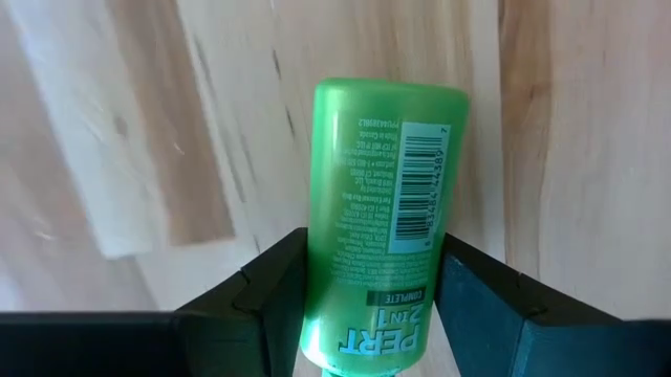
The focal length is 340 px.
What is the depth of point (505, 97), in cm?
10.5
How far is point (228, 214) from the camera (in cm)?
11.0
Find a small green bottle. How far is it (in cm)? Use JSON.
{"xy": [379, 209], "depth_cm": 8.0}
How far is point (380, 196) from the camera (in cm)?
7.9
